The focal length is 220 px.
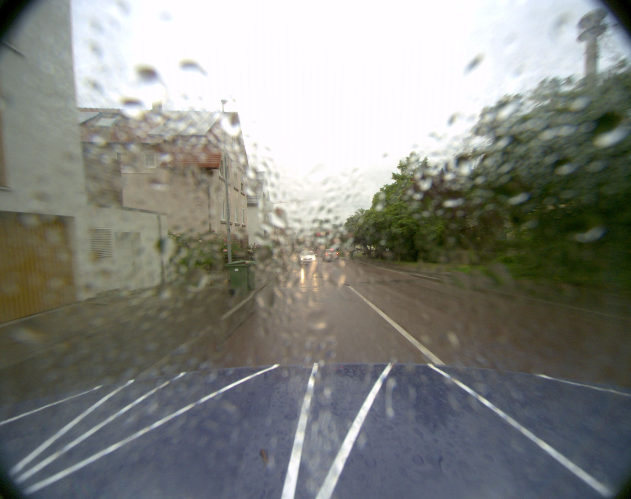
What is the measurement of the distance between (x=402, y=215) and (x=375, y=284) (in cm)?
1066

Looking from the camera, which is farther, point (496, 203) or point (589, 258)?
point (589, 258)

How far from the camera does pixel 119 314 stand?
5669 millimetres

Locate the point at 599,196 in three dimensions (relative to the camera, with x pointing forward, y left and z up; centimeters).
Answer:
(504, -642, 125)

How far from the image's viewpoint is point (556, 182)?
18.7 ft

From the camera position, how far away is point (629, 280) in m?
5.50

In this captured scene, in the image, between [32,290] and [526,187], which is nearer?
[32,290]

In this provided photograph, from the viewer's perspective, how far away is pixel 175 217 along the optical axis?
13693 millimetres

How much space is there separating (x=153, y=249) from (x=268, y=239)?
84.0 feet

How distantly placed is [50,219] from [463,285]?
12290 millimetres

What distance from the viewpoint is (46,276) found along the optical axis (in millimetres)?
5269

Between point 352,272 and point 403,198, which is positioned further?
point 403,198

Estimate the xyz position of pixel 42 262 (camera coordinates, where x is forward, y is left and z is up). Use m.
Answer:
(5.18, 6.42, -0.24)

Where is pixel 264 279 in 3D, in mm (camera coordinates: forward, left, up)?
(11975, 2809, -1504)

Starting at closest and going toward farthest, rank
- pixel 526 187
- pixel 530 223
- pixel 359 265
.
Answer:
1. pixel 526 187
2. pixel 530 223
3. pixel 359 265

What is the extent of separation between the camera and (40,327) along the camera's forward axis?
185 inches

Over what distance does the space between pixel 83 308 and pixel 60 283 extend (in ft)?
2.70

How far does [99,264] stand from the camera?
671 cm

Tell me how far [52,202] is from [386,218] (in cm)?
1780

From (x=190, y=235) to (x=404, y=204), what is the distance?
19343 mm

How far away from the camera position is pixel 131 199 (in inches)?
529

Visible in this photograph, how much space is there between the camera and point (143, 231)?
8332 millimetres

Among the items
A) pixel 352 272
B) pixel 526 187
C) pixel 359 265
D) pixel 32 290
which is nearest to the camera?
pixel 32 290
